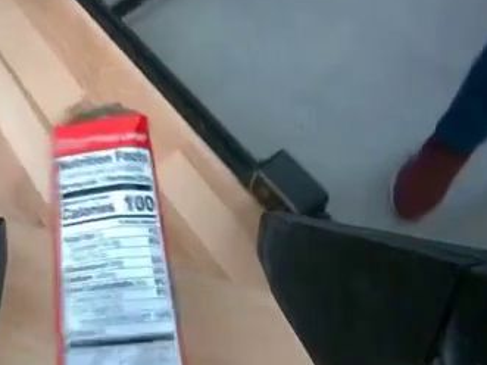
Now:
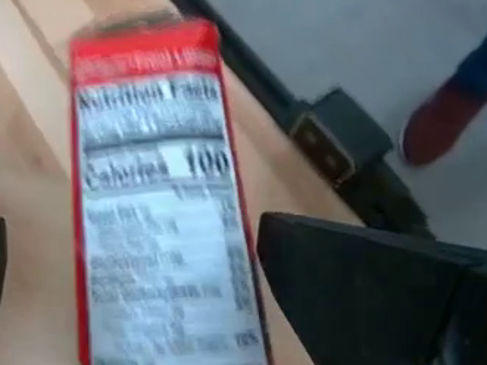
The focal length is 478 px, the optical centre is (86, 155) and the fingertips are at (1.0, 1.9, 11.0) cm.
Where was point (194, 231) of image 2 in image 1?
[131, 248]
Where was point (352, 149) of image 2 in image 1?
[294, 201]
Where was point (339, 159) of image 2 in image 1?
[285, 208]
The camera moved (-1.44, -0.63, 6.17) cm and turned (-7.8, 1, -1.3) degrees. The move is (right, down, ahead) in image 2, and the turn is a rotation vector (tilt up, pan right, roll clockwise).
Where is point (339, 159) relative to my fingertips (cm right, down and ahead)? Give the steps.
Match in image 1: (285, 208)
Lens distortion: small
With the camera's turn undone = (285, 208) rotated by (7.8, -1, 1.3) degrees = (274, 147)
Shift in x = 274 - 339 = -65 px
Pixels from centre = 274 - 86 = 188 px
Depth = (focal length * move right - pixels from centre * move ahead) / shift = (478 * (-1.44) - 188 * 6.17) / (-65) = (-688.32 - 1159.96) / (-65) = -1848.28 / (-65) = 28.4 cm
Right of the camera = (x - centre x) * depth / focal length = (339 - 86) * 28.4 / 478 = 15.0 cm
Down from the camera = (y - centre y) * depth / focal length = (159 - 155) * 28.4 / 478 = 0.2 cm
Offset = (right, down, depth) - fingertips = (15.0, 0.2, 28.4) - (1.0, 1.9, 11.0) = (14.0, -1.7, 17.4) cm
Between the fingers? no
